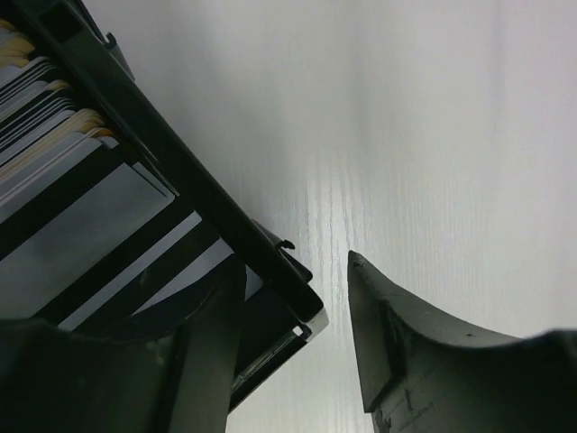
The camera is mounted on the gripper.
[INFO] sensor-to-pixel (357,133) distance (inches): 7.6
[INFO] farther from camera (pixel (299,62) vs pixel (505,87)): pixel (505,87)
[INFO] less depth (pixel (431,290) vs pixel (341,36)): pixel (341,36)
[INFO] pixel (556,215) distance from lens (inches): 9.9
